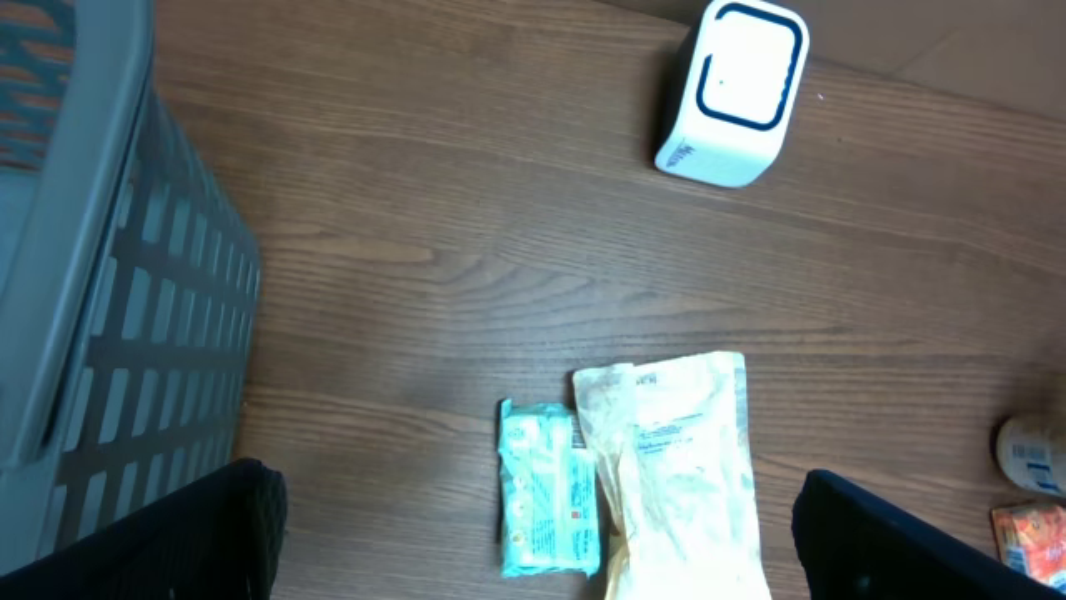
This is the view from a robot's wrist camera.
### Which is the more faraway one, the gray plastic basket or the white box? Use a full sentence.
Between the gray plastic basket and the white box, the one lying at greater depth is the white box.

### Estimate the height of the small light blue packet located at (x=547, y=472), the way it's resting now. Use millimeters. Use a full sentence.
As it sits, the small light blue packet located at (x=547, y=472) is 35mm tall.

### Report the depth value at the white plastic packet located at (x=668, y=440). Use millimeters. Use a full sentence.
Seen from the camera, the white plastic packet located at (x=668, y=440) lies at a depth of 416mm.

